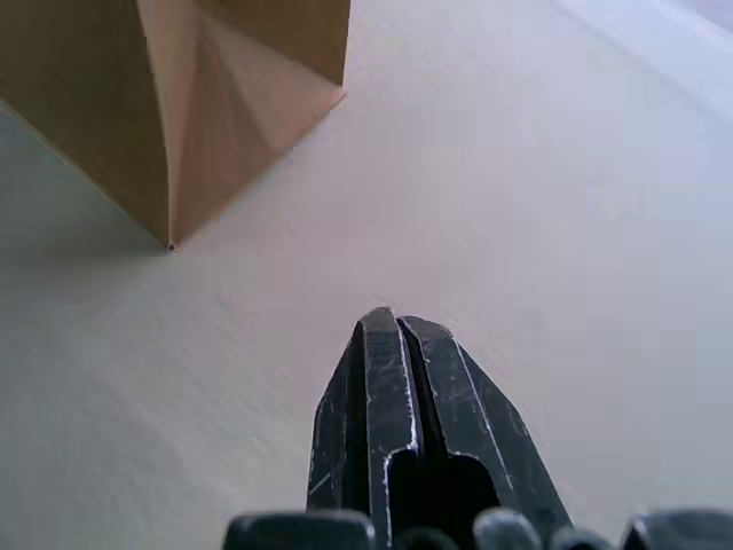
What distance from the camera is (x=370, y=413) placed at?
0.06m

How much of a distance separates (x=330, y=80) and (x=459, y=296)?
10.3 cm

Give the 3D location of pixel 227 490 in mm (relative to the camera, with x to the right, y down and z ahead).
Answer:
(-37, 61, 126)

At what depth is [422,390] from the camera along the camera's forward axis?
0.07 metres

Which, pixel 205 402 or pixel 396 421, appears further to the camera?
pixel 205 402

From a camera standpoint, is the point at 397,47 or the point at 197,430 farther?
the point at 397,47

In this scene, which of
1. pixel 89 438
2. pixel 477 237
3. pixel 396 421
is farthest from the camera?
pixel 477 237

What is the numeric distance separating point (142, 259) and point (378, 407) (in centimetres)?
11.5

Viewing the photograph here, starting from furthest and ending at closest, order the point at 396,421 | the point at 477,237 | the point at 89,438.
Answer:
the point at 477,237 > the point at 89,438 > the point at 396,421

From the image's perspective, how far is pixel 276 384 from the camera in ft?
0.46

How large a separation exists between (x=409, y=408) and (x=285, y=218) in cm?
11.2

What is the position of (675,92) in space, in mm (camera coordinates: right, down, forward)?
(157, -91, 222)

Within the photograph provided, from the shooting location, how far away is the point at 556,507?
0.181ft

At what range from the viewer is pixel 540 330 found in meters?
0.17

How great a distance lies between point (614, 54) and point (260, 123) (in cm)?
18.4

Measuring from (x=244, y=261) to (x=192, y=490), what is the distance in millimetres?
71

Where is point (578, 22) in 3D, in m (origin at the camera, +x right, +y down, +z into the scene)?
(0.113, -0.130, 0.231)

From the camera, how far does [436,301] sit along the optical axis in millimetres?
159

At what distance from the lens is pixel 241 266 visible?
0.15 metres

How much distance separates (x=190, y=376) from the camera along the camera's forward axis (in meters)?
0.14

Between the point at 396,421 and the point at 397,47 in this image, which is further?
the point at 397,47

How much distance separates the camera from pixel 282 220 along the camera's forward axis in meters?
0.16

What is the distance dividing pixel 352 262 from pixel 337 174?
3.9 cm
